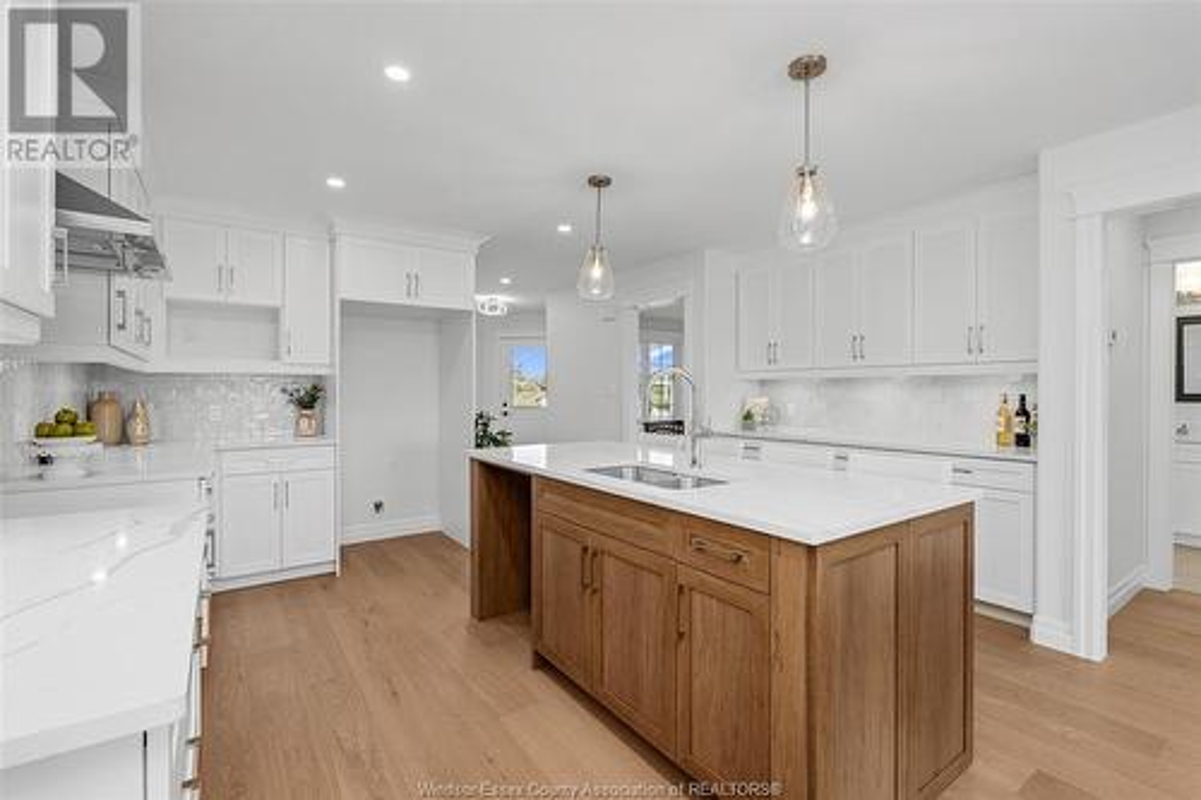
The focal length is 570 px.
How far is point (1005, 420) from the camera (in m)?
3.465
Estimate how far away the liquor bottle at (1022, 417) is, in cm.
336.7
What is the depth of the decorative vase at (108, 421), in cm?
347.1
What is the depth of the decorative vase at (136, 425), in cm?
355.2
